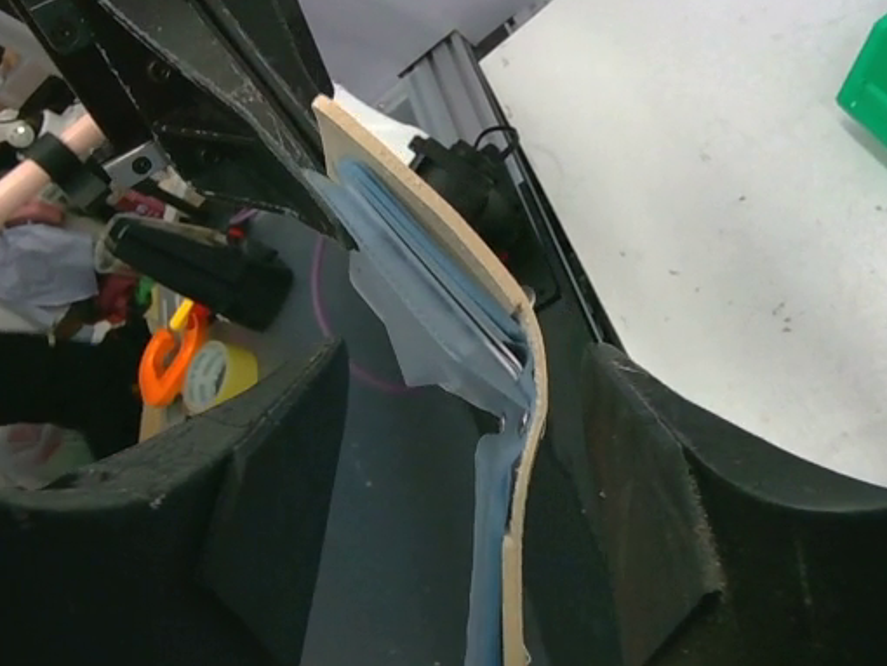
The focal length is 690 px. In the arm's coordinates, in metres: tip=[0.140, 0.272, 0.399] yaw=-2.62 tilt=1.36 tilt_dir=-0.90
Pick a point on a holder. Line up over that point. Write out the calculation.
Holder: at (510, 378)
Going straight down, the gripper lands at: (463, 356)
Error right in the image ≈ 0.016 m
Error up in the image ≈ -0.009 m
Image right, in the arm's axes = (cos(yaw), sin(yaw)) = (cos(-2.62), sin(-2.62)) = (-0.867, -0.498)
Image up, in the arm's axes = (-sin(yaw), cos(yaw)) = (0.498, -0.867)
Move = error right * image right + error up * image up = 0.016 * (-0.867, -0.498) + (-0.009) * (0.498, -0.867) = (-0.018, 0.000) m
Goal = tip + move = (0.140, 0.272) + (-0.018, 0.000) = (0.122, 0.272) m
Length of the move = sqrt((-0.018)^2 + 0.000^2) = 0.018 m
Lined up before moving (within 0.02 m)? 0.018 < 0.02, so yes
